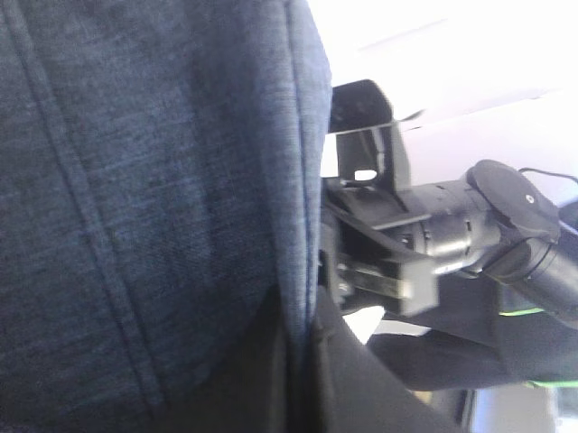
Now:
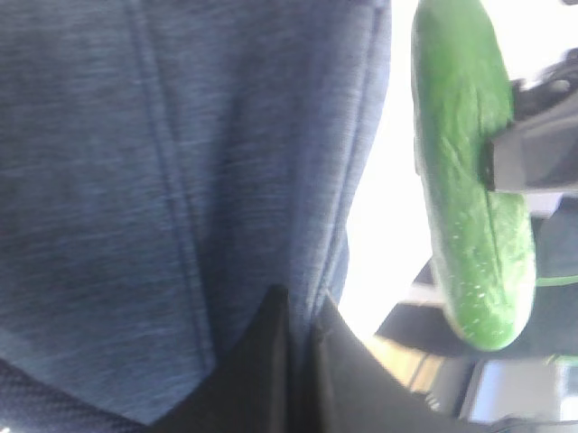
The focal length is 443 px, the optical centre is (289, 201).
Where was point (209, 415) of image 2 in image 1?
on the gripper
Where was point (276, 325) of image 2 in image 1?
on the gripper
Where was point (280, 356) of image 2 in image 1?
on the gripper
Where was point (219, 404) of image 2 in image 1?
on the gripper
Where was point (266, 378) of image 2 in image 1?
on the gripper
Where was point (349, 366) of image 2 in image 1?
on the gripper
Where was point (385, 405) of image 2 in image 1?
on the gripper
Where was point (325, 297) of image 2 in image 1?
on the gripper
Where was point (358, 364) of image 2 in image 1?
on the gripper
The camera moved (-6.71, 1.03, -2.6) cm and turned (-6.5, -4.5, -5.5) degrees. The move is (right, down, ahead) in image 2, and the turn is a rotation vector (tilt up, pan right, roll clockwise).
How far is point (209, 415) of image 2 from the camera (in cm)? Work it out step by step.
Same point in image 1: it moves with the camera, so can't triangulate
Estimated depth ~ 6.4 cm
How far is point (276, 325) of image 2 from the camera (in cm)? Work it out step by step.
Same point in image 1: it moves with the camera, so can't triangulate
Estimated depth ~ 9.4 cm
